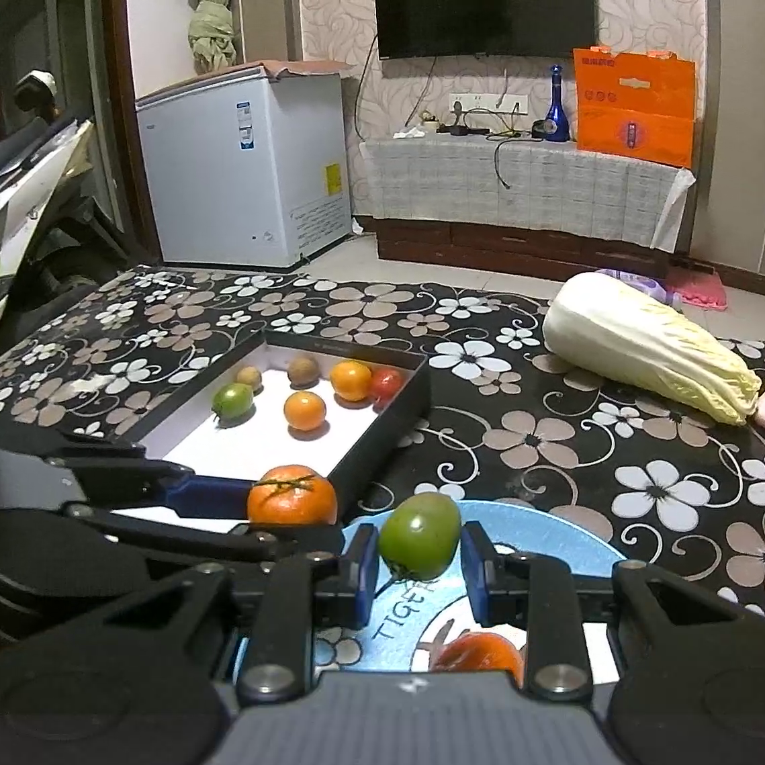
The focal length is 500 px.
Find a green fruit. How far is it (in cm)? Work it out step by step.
Location: (419, 535)
Edge pixels: (412, 579), (426, 492)
Apparent size = √((426 − 412)² + (579 − 492)²) = 88 px
Actual size ≈ 2.6 cm
Depth = focal length × actual size / apparent size = 500 × 2.6 / 88 = 14.8 cm
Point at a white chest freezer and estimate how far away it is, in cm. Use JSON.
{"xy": [244, 175], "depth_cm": 175.5}
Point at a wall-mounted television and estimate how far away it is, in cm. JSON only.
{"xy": [486, 26], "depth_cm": 158.6}
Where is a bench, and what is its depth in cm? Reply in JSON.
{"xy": [643, 530], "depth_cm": 29.3}
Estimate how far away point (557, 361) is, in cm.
46.3
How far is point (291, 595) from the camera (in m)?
0.078
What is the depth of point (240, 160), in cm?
172.3
